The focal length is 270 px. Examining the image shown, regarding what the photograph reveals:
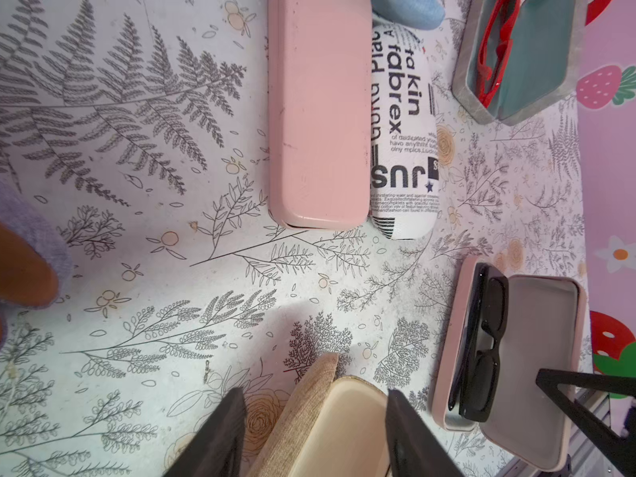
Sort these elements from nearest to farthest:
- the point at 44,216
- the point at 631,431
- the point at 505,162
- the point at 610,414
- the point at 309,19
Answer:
the point at 44,216 → the point at 309,19 → the point at 631,431 → the point at 505,162 → the point at 610,414

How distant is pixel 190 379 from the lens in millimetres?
161

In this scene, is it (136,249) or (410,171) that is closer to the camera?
(136,249)

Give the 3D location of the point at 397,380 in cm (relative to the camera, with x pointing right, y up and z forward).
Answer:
(7.3, -12.2, 23.9)

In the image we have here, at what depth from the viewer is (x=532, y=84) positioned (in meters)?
0.271

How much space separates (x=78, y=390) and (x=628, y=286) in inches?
29.75

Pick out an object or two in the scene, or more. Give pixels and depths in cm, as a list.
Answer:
- open beige case [343,421]: 19.6 cm

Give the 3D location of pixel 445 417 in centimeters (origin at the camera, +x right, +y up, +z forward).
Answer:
(12.5, -16.5, 25.4)

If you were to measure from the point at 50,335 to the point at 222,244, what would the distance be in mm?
91

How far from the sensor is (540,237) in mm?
375

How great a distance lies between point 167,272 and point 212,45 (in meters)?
0.135

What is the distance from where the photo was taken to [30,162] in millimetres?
132

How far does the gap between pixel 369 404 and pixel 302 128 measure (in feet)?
0.603

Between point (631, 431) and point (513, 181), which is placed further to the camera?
point (513, 181)

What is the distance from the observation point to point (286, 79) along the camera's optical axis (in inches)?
6.51

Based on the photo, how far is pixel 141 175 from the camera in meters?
0.153

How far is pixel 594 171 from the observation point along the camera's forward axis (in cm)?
48.7

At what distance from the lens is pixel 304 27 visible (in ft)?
0.560
